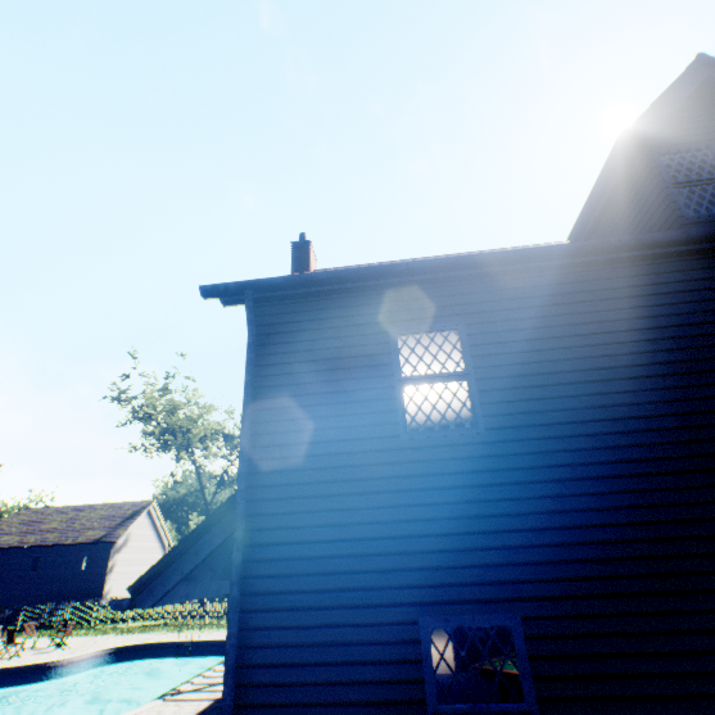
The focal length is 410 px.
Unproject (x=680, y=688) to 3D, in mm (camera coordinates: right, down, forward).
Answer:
(3019, 3097, 3834)

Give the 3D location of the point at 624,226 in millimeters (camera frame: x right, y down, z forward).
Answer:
(4961, -2426, 7775)

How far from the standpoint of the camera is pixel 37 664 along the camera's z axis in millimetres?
16023

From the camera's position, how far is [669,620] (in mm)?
4067

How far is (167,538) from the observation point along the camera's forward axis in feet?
157

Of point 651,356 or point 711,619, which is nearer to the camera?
point 711,619

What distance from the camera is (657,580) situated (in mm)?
4221

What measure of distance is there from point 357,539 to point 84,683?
21088 millimetres

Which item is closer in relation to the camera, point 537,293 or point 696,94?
point 537,293

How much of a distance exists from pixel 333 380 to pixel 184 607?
28.9 m

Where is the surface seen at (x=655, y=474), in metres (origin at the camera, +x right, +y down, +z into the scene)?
(3.35, 1.32, 4.67)

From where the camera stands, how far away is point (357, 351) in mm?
5749

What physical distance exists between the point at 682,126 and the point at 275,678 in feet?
33.4

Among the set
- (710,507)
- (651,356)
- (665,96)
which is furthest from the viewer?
(665,96)

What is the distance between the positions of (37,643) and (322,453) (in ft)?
86.0

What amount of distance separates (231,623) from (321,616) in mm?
960

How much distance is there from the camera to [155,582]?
188 inches

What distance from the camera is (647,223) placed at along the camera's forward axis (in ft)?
23.4

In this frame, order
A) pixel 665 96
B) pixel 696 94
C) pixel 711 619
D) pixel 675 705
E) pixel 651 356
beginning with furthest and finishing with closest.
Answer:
pixel 696 94 > pixel 665 96 > pixel 651 356 > pixel 711 619 > pixel 675 705

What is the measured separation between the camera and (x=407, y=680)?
4061 millimetres

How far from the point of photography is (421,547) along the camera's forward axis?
4577 millimetres

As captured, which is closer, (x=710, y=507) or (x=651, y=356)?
(x=710, y=507)

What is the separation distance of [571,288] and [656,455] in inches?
94.0
